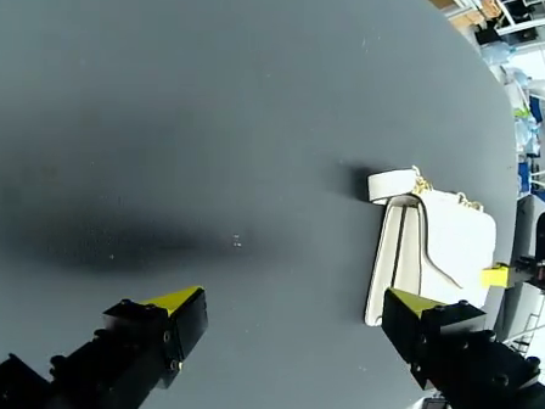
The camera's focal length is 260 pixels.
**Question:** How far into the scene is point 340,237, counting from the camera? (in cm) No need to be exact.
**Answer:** Maybe 22 cm.

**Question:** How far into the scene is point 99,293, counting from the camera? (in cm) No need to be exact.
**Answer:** Maybe 14 cm.

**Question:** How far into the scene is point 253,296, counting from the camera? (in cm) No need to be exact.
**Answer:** Maybe 19 cm.

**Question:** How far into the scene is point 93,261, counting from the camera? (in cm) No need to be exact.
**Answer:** Maybe 14 cm.

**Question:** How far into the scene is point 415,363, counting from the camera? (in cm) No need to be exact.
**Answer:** Maybe 7 cm.

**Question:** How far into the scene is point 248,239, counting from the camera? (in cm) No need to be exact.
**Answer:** Maybe 19 cm.

